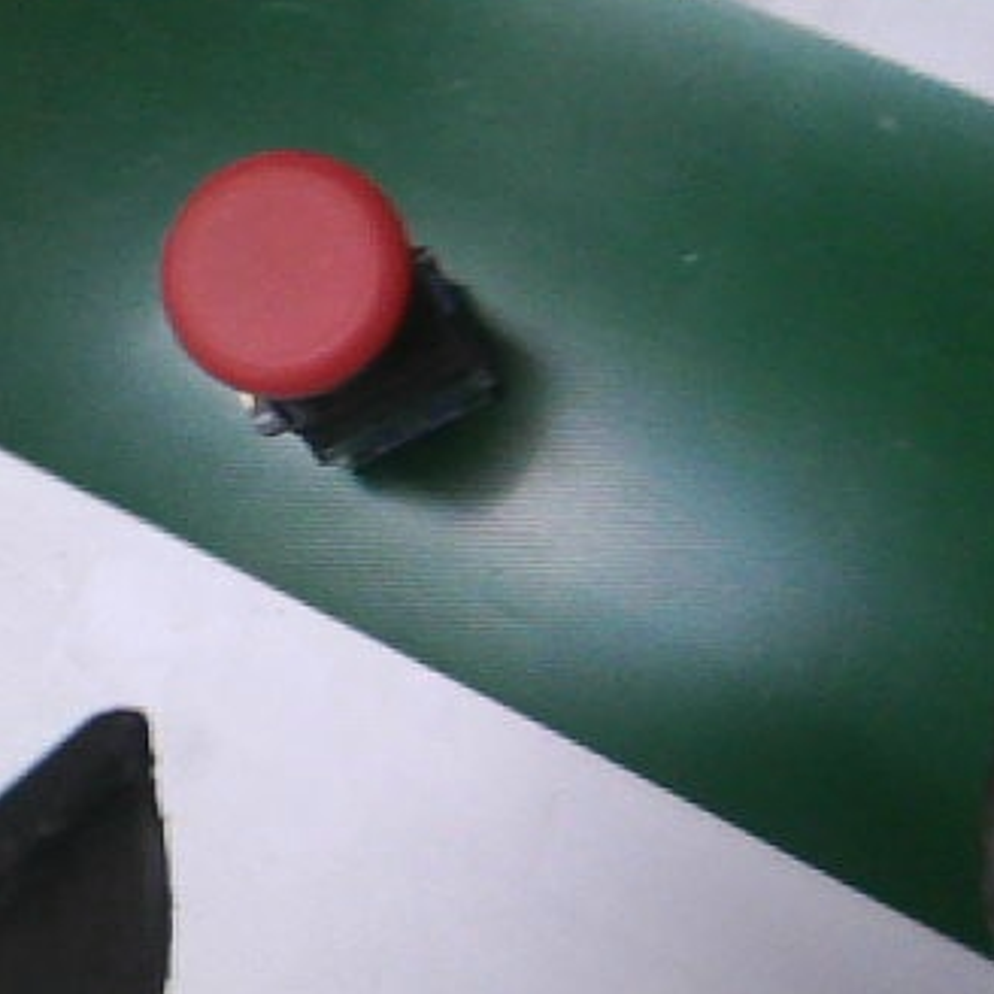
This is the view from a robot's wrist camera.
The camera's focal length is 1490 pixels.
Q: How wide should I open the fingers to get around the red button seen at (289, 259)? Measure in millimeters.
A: 35 millimeters
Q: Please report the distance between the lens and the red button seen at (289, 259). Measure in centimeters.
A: 21.3 centimeters
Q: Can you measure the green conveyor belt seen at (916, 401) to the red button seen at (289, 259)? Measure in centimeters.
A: 12.7 centimeters
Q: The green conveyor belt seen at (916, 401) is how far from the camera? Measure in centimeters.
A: 28.1 centimeters
